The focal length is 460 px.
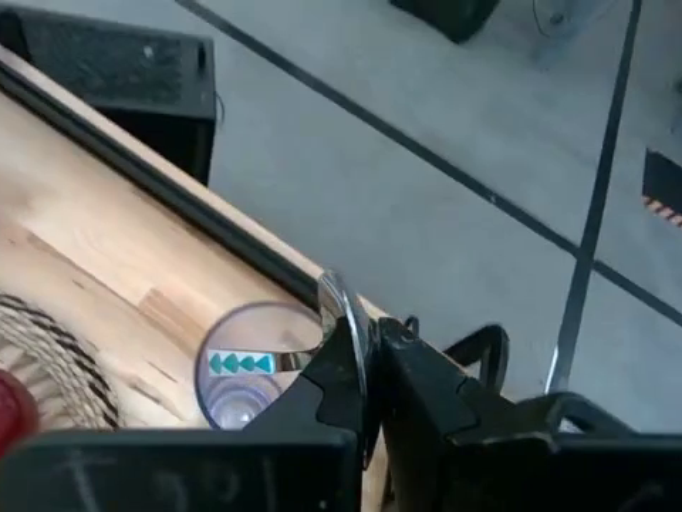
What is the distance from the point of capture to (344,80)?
81.43 inches

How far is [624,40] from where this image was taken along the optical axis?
339.5 centimetres

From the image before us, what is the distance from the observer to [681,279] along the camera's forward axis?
213.1cm

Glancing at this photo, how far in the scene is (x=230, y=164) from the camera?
1.615 m

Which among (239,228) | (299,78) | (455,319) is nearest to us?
(239,228)

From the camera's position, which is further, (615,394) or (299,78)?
(299,78)

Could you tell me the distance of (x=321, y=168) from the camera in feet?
5.717

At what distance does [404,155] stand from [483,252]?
1.706 ft

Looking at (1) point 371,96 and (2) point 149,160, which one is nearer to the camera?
(2) point 149,160

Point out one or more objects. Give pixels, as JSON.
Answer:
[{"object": "glass", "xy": [249, 373]}, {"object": "spoon", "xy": [337, 312]}]

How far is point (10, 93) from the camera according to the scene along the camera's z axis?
1.488 ft

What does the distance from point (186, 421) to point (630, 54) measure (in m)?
3.955

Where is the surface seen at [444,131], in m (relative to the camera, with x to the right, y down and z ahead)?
(0.467, -0.567, 2.105)

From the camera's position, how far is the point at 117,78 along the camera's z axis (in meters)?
0.861

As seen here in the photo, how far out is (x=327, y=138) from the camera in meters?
1.838

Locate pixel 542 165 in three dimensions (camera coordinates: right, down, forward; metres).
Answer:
(0.960, -0.432, 2.219)

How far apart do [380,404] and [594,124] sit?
117.89 inches

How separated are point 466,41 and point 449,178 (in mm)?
1142
